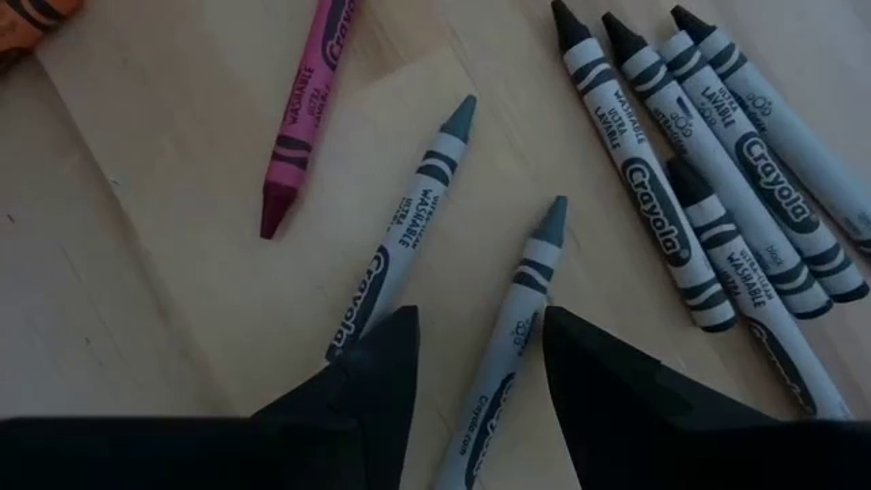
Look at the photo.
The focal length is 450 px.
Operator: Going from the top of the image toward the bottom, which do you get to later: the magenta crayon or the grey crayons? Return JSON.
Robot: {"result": "the grey crayons"}
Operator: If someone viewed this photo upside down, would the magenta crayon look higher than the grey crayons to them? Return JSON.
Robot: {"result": "no"}
